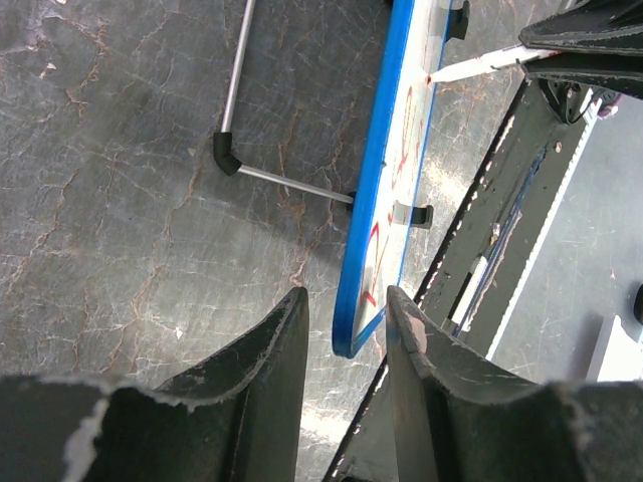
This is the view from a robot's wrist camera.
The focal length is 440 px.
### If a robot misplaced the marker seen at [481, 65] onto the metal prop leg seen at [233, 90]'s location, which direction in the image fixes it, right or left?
right

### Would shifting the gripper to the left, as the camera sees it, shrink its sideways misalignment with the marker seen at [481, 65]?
no

